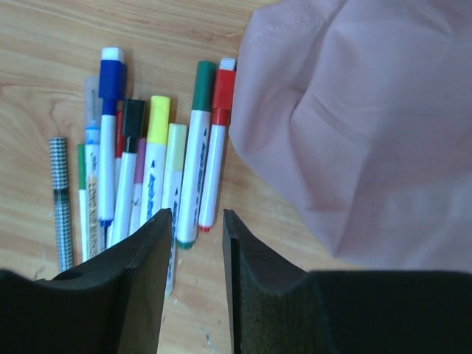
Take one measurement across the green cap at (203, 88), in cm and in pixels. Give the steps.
Real size ≈ 3.0 cm
Edges: (201, 110), (207, 61)
Size in pixels = √((207 − 201)² + (110 − 61)²) = 49 px
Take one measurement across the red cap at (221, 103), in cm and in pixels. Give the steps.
Real size ≈ 3.3 cm
Edges: (219, 125), (226, 70)
Size in pixels = √((226 − 219)² + (125 − 70)²) = 55 px
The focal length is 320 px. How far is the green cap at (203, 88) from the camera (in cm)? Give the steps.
Depth = focal length × real size ÷ size in pixels = 320 × 3.0 ÷ 49 = 19.6 cm
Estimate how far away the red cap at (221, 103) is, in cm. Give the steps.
Depth = focal length × real size ÷ size in pixels = 320 × 3.3 ÷ 55 = 19.2 cm
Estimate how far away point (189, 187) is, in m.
0.20
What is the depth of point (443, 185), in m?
0.13
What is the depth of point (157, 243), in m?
0.10
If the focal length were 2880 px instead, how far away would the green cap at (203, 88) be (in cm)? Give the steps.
Depth = focal length × real size ÷ size in pixels = 2880 × 3.0 ÷ 49 = 176.3 cm
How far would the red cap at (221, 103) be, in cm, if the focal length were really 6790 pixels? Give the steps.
Depth = focal length × real size ÷ size in pixels = 6790 × 3.3 ÷ 55 = 407.4 cm
